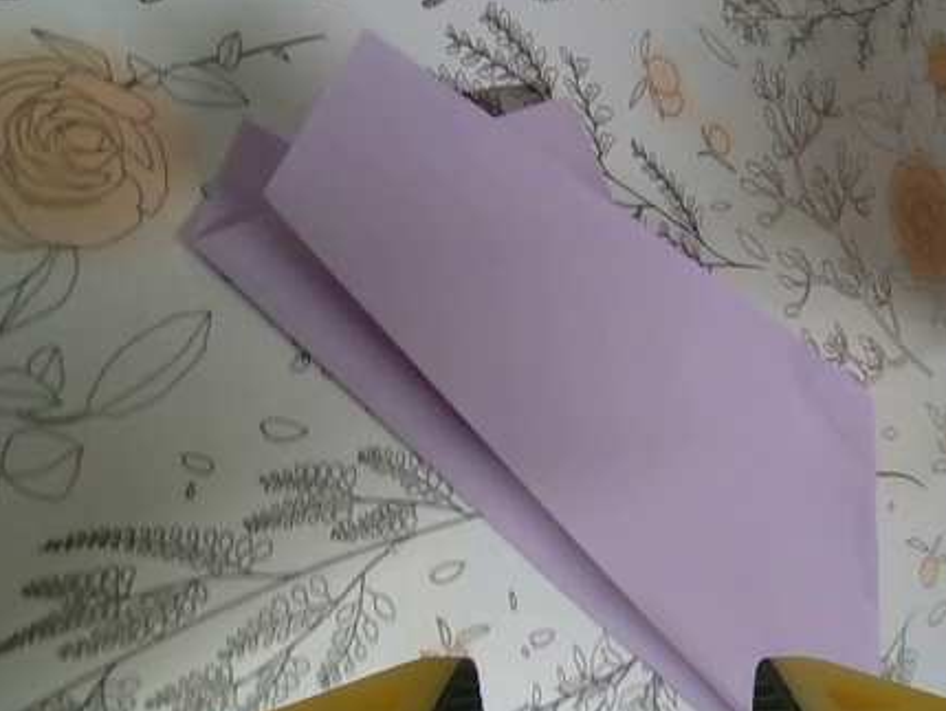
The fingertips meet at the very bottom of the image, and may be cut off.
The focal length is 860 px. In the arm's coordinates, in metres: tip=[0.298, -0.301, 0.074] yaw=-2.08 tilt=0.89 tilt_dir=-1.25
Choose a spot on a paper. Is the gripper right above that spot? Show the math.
Paper: pixel (553, 379)
Where the gripper would land: (385, 642)
Error right in the image ~ 0.028 m
Error up in the image ~ 0.044 m
Image right, in the arm's axes = (cos(yaw), sin(yaw)) = (cos(-2.08), sin(-2.08)) = (-0.487, -0.873)
Image up, in the arm's axes = (-sin(yaw), cos(yaw)) = (0.873, -0.487)
Move = error right * image right + error up * image up = 0.028 * (-0.487, -0.873) + 0.044 * (0.873, -0.487) = (0.025, -0.046) m
Goal = tip + move = (0.298, -0.301) + (0.025, -0.046) = (0.323, -0.347) m
Length of the move = sqrt(0.025**2 + (-0.046)**2) = 0.052 m
Lined up (within 0.02 m)? 0.052 >= 0.02, so no
